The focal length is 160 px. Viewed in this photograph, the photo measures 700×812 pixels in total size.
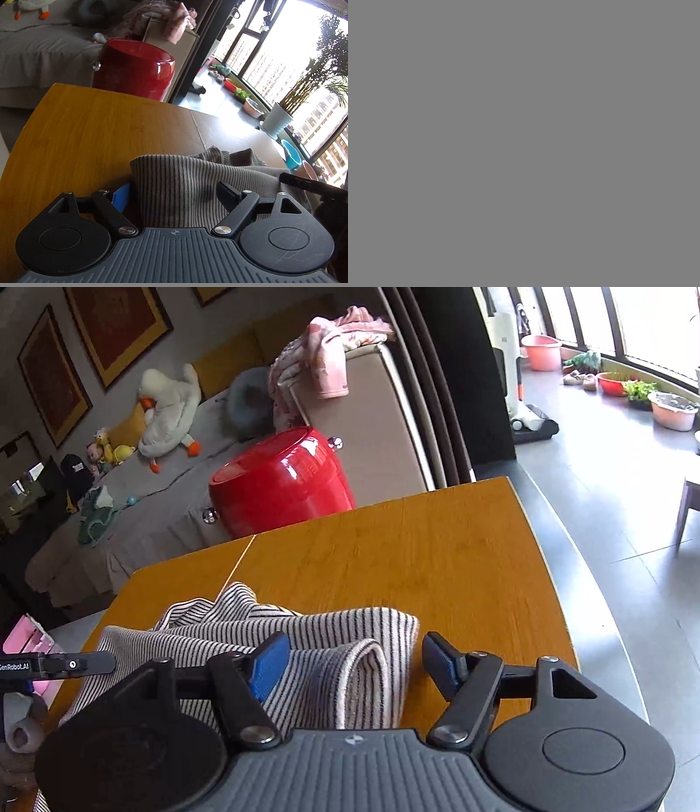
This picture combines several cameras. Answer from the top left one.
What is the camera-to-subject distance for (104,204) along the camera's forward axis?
0.266ft

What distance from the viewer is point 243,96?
224.6 cm

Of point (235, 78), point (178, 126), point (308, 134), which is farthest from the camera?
point (235, 78)

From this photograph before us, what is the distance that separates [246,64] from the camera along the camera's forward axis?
2548 mm

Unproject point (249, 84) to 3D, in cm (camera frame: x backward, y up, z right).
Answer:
(-247.7, 101.9, 128.4)

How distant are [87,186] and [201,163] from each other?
0.117 meters

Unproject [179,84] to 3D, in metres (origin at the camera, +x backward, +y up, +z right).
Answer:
(-1.054, 0.401, 0.034)

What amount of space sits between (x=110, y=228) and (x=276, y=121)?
6.505 feet

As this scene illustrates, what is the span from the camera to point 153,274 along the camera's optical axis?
0.128 ft

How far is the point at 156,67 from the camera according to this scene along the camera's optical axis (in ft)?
1.358

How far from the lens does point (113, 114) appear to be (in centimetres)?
22.5

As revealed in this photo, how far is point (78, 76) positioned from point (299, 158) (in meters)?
2.071

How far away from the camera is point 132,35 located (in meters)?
0.618

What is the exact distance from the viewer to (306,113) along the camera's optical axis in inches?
61.68

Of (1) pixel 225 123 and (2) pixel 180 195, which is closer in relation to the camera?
(2) pixel 180 195

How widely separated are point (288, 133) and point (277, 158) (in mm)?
1848

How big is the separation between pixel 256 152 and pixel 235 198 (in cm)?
25.0

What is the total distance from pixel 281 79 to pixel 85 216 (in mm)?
2694

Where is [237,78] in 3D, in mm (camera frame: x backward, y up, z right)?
(-2683, 1212, 1165)

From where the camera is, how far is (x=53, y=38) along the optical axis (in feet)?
1.714

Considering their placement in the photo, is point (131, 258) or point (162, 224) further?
point (162, 224)

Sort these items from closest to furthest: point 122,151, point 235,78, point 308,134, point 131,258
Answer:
1. point 131,258
2. point 122,151
3. point 308,134
4. point 235,78

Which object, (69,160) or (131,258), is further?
(69,160)
